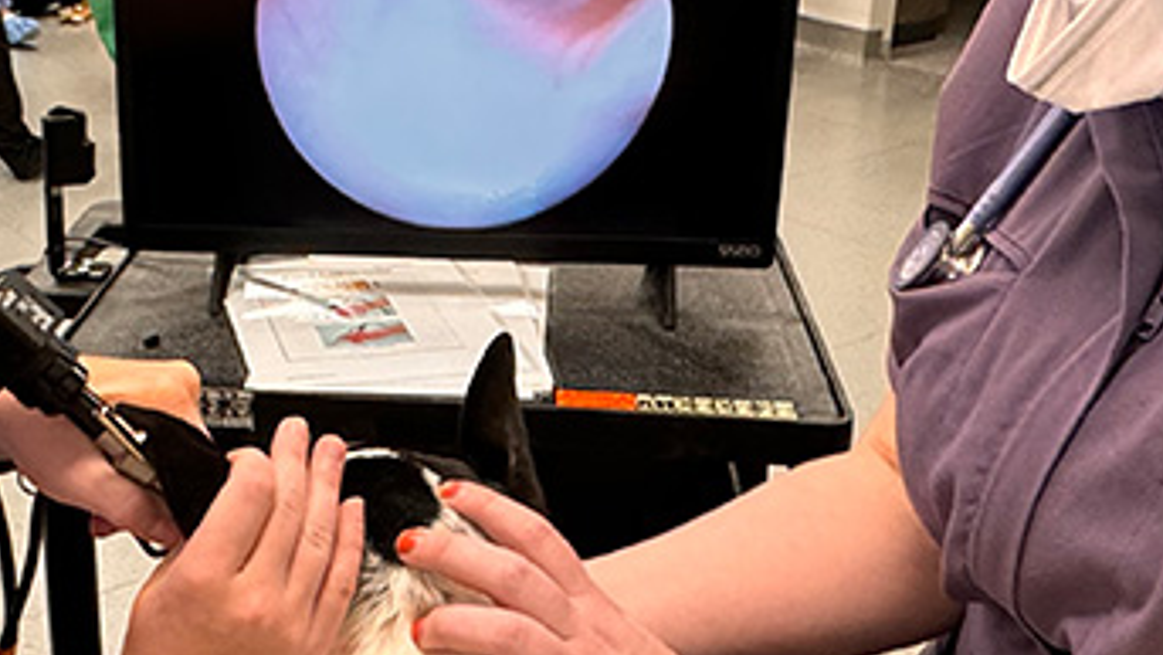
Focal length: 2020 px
The computer monitor is how far from the camera? Use m. Round it. Digits only.
1.5

How far from the camera would you say the video otoscope handpiece is? Use m. Round it. Digits only.
0.9

Next, the distance between the video otoscope handpiece seen at x=5, y=351 and the computer monitor seen at x=456, y=55. Use m. Round it. Digits only.
0.6

